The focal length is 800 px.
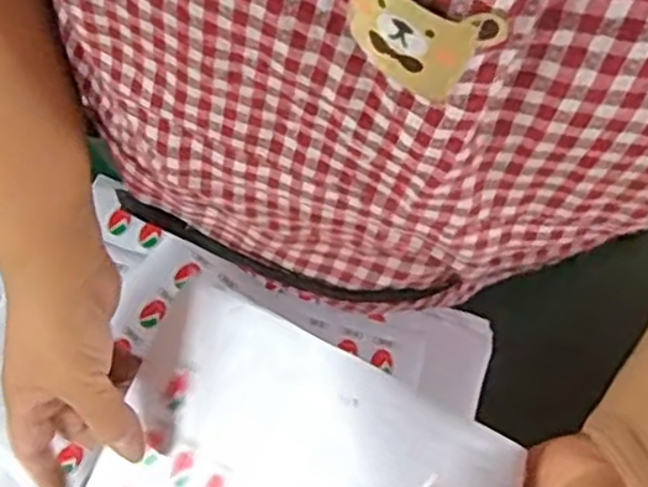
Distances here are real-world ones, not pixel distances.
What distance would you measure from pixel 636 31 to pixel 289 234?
189mm

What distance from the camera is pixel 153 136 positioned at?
1.060ft

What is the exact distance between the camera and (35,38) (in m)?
0.351

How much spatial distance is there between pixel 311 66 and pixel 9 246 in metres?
0.187

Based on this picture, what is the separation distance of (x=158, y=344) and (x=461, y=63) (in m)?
0.262

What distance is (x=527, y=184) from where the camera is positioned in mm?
293

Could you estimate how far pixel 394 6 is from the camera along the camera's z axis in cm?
21.6

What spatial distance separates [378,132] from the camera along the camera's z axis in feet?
0.885

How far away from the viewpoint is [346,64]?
0.822 feet

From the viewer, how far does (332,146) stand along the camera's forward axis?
0.972 feet

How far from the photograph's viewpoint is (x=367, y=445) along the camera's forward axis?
1.206 ft

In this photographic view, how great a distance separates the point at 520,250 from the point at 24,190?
222 millimetres

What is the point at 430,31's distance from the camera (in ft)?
0.703

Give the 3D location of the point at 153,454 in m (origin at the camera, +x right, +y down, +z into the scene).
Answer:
(-0.091, 0.111, 0.410)

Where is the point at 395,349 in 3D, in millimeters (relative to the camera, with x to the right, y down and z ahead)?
(40, 67, 515)

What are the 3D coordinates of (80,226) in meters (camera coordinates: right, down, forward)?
(-0.121, -0.008, 0.380)
